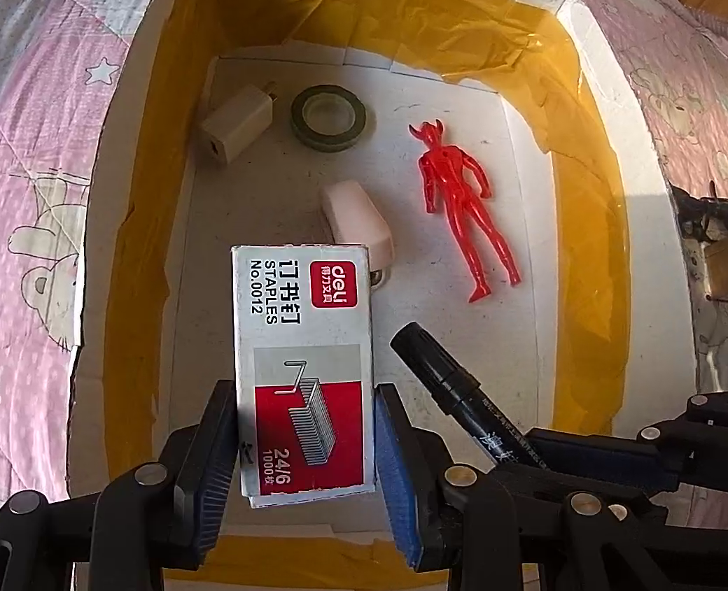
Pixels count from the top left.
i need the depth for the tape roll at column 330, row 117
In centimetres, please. around 25.3 cm
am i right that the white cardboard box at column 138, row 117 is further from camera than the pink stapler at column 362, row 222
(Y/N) N
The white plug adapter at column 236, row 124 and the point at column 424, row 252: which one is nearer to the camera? the white plug adapter at column 236, row 124
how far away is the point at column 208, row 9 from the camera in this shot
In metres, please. around 0.199 m
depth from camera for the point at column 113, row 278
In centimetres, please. around 13.2 cm
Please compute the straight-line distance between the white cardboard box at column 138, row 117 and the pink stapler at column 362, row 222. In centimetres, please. around 11.3 cm
